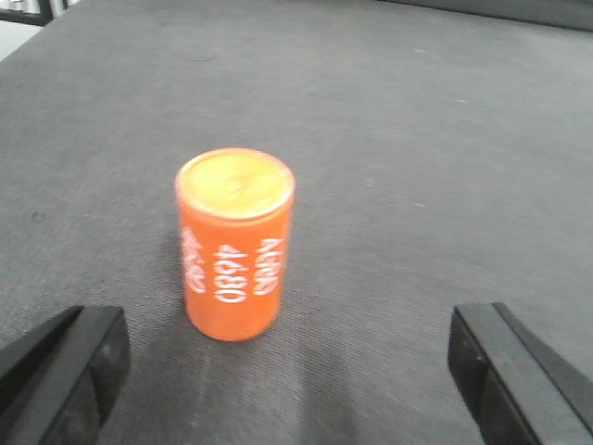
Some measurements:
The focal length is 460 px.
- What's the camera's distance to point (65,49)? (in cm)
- 41.0 centimeters
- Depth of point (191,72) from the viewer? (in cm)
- 40.5 centimeters
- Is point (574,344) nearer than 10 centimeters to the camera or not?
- No
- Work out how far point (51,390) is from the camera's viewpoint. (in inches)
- 3.2 inches
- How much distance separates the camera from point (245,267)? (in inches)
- 6.6 inches
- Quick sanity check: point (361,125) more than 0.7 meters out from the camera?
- No
